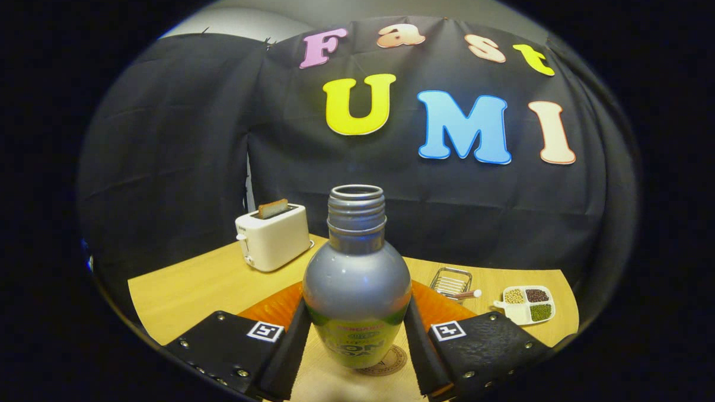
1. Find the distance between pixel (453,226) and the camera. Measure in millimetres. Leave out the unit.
604
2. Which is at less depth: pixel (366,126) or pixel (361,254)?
pixel (361,254)
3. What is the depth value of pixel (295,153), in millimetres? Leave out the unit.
847
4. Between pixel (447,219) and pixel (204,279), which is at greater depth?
pixel (447,219)
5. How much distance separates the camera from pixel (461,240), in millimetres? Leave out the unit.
595
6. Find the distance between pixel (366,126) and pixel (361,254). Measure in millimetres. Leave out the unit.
698
